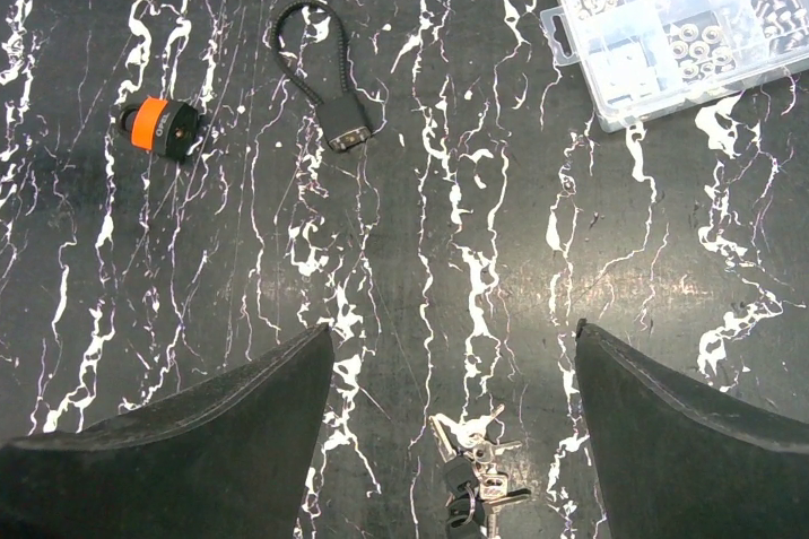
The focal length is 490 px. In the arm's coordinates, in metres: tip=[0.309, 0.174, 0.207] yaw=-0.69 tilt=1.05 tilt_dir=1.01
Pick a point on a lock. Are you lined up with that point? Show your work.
Lock: at (156, 121)
Going straight down, the gripper lands at: (504, 344)
Offset right in the image ≈ -0.269 m
Offset up in the image ≈ 0.178 m
Image right, in the arm's axes = (cos(yaw), sin(yaw)) = (cos(-0.69), sin(-0.69)) = (0.771, -0.637)
Image up, in the arm's axes = (-sin(yaw), cos(yaw)) = (0.637, 0.771)
Move = offset right × image right + offset up × image up = -0.269 × (0.771, -0.637) + 0.178 × (0.637, 0.771) = (-0.094, 0.309) m
New position = tip + move = (0.309, 0.174) + (-0.094, 0.309) = (0.215, 0.483) m
Length of the move = √((-0.094)² + 0.309²) = 0.323 m
Lined up (within 0.02 m)? 0.323 ≥ 0.02, so no
